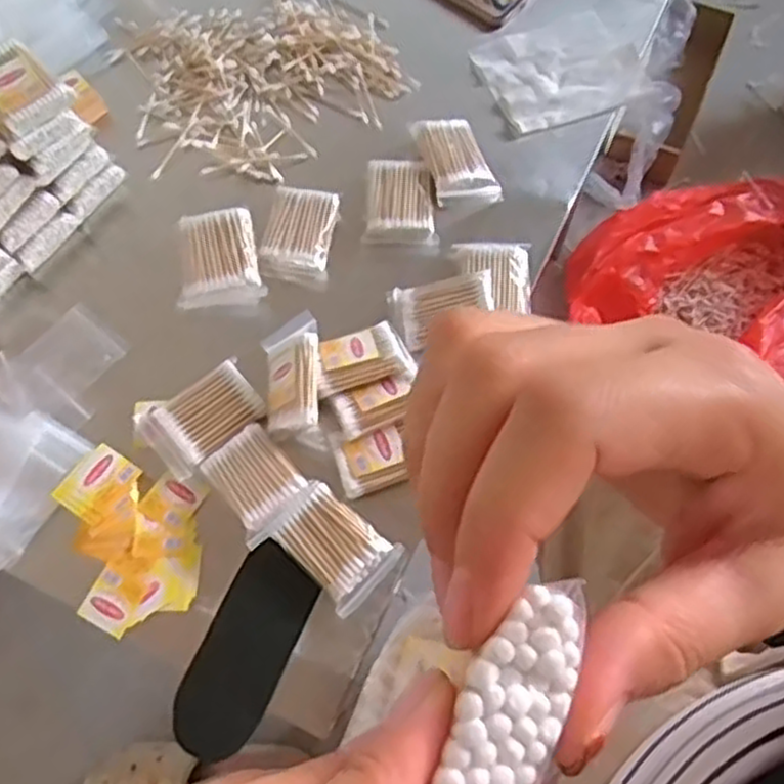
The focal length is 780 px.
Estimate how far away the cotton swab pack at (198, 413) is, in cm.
61.1
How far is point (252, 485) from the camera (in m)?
0.58
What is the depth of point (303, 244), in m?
0.67
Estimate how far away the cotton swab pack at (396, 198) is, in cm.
69.2
